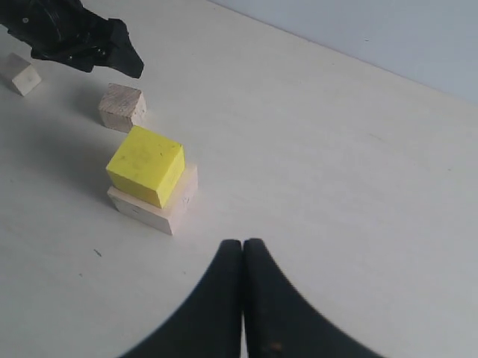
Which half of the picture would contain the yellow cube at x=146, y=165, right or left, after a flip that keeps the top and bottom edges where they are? right
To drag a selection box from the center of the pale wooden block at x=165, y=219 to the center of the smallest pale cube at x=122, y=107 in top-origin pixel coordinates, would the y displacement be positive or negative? negative
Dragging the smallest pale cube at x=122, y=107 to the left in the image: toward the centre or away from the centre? away from the centre
